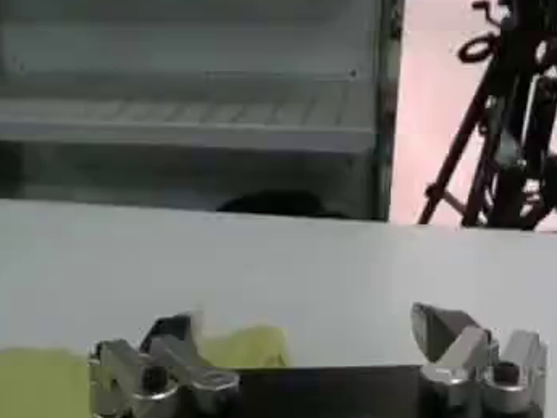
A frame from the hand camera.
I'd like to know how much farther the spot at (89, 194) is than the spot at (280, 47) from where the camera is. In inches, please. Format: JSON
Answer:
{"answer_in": 7.2}
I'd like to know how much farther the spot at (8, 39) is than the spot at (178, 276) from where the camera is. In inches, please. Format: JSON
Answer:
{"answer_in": 35.8}
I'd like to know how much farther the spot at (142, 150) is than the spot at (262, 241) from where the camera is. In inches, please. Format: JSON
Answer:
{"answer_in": 34.7}
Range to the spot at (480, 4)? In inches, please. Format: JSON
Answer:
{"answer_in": 36.5}
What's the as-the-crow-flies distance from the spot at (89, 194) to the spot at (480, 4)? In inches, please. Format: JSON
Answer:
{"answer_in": 38.6}
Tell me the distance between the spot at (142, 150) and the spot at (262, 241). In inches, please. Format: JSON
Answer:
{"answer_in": 37.3}
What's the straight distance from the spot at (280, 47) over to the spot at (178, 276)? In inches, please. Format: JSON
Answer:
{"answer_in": 35.4}
